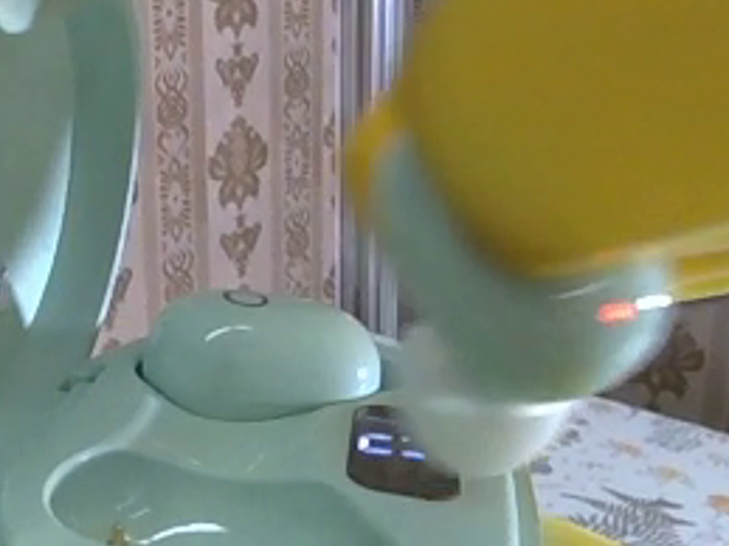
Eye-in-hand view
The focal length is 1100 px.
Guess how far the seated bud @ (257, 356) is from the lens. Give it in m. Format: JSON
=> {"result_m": 0.093}
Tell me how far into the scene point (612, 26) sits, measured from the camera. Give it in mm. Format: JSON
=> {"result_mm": 57}
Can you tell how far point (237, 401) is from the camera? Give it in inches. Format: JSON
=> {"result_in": 3.6}
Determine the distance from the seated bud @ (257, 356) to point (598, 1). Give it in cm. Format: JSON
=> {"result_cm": 4.7}
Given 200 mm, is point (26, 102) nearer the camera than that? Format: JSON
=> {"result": true}
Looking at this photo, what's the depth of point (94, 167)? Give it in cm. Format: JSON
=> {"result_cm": 10.6}
